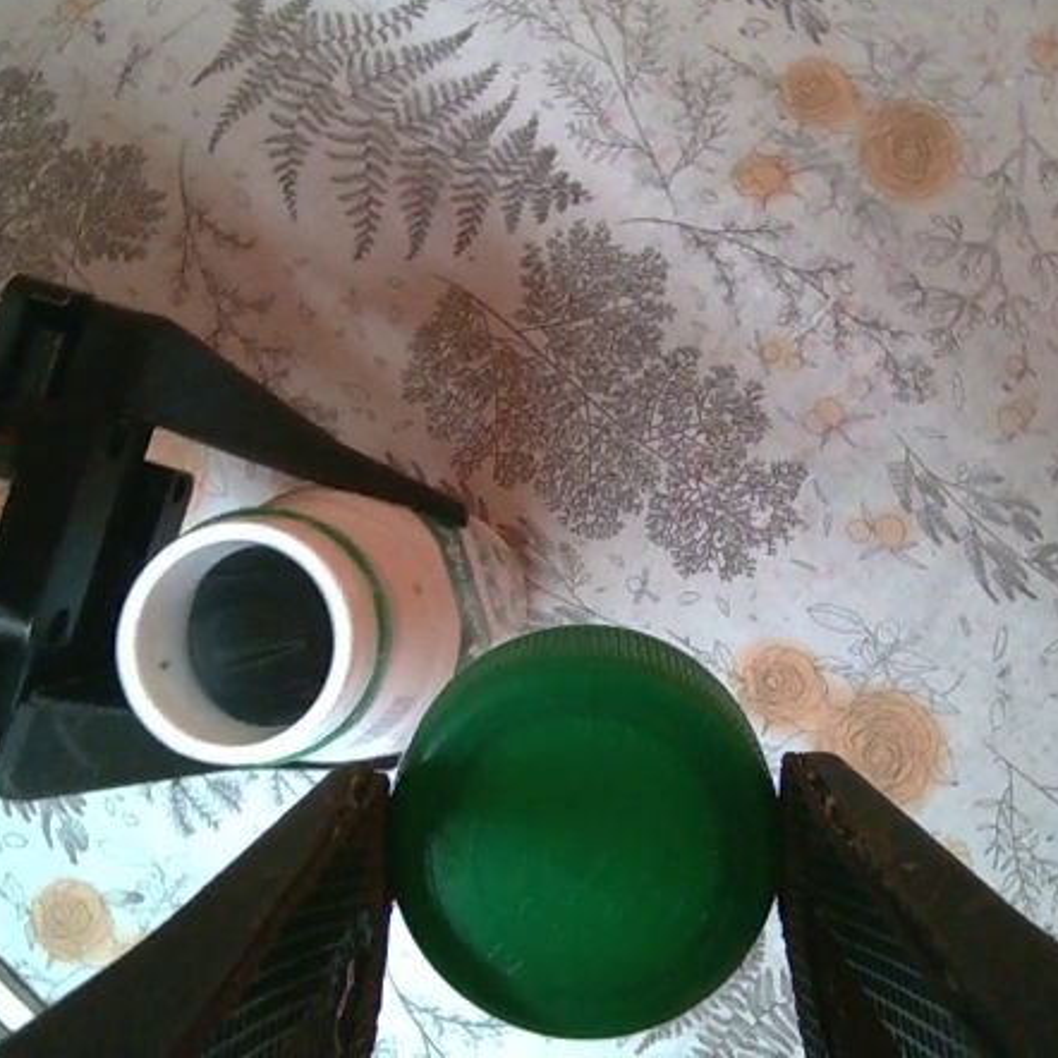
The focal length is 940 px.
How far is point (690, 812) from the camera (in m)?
0.091
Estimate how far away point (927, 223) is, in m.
0.343
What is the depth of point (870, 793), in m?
0.080
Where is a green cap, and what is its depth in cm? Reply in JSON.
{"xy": [582, 831], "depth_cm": 9.1}
